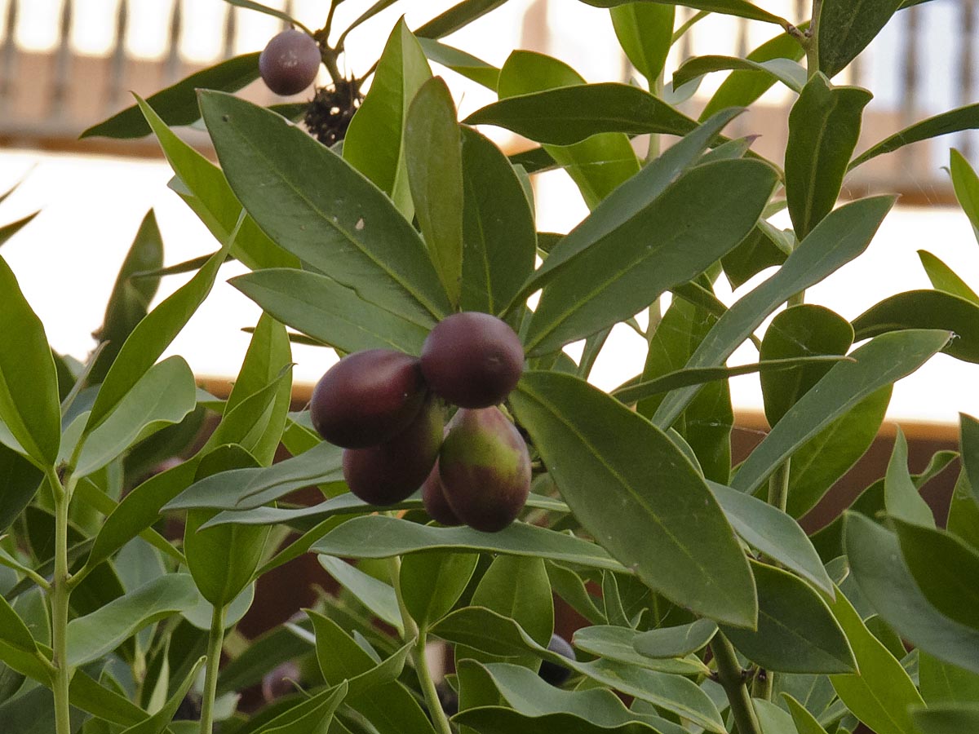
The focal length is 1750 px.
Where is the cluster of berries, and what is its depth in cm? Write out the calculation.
Position in the image: (417, 431)
Opposite edges: (325, 373), (529, 468)
Apparent size = √((529 - 325)² + (468 - 373)²) = 225 px
Actual size ≈ 4.7 cm
Depth = focal length · actual size / apparent size = 1750 · 4.7 / 225 = 36.6 cm
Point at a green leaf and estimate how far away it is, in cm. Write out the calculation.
Position in the image: (457, 538)
Opposite edges: (316, 541), (622, 568)
Apparent size = √((622 - 316)² + (568 - 541)²) = 307 px
Actual size ≈ 7.4 cm
Depth = focal length · actual size / apparent size = 1750 · 7.4 / 307 = 42.2 cm
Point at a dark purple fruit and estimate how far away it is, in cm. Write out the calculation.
Position in the image: (485, 469)
Opposite edges: (478, 409), (493, 532)
Apparent size = √((493 - 478)² + (532 - 409)²) = 124 px
Actual size ≈ 2.6 cm
Depth = focal length · actual size / apparent size = 1750 · 2.6 / 124 = 36.7 cm
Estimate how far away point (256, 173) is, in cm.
37.5
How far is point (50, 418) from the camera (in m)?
0.478
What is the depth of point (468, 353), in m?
0.351
